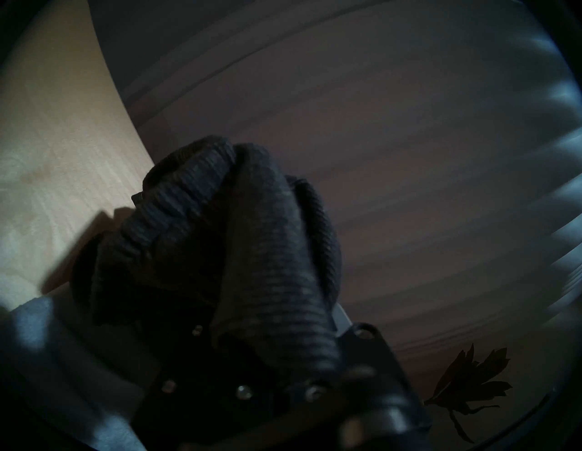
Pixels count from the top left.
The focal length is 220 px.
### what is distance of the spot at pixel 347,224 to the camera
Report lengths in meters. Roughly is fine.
~0.83m

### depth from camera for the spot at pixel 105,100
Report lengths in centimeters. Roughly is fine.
~22cm

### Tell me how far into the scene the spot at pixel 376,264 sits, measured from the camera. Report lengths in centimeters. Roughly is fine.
~88cm

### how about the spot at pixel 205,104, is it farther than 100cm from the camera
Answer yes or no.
No

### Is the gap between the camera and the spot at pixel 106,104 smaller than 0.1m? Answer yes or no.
No

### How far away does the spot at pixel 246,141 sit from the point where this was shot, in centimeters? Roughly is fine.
~75cm

